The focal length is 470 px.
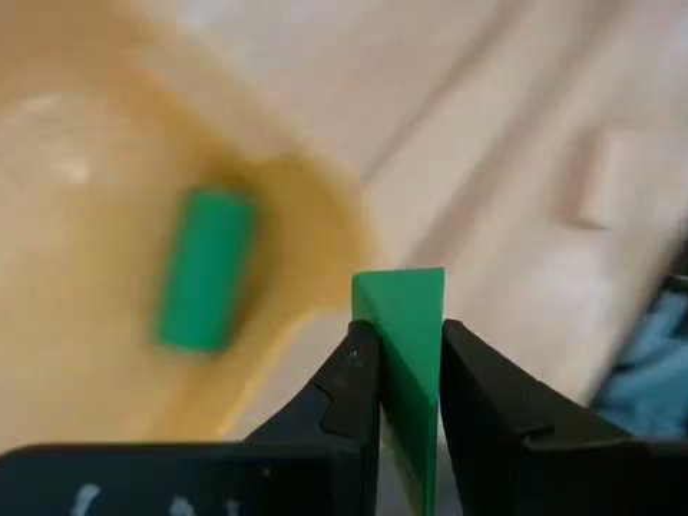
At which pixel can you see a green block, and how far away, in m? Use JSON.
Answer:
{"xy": [402, 357], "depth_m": 0.089}

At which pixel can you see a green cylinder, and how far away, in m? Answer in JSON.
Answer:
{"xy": [204, 268], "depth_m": 0.179}

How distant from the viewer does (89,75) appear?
17.9 cm

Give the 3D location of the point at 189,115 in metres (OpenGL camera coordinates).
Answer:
(-0.064, 0.059, -0.195)

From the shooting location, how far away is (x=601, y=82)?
0.297m

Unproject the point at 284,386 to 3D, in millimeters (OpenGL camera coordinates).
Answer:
(-29, -62, -226)

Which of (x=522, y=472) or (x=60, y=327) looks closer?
(x=522, y=472)

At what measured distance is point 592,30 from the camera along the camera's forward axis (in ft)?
0.948

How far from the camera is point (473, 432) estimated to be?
7.4 cm

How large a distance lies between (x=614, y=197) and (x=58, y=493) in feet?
1.141

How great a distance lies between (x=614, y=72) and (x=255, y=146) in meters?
0.250

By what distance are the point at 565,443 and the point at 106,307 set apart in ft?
0.600

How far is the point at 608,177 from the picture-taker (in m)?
0.294

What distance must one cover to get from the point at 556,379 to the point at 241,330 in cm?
22.6

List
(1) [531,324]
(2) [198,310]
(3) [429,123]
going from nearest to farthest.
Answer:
1. (2) [198,310]
2. (3) [429,123]
3. (1) [531,324]

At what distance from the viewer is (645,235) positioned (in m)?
0.336

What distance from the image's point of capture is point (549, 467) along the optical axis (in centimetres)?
4.9

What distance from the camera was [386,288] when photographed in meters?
0.097

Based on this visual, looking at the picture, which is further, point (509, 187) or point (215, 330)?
point (509, 187)
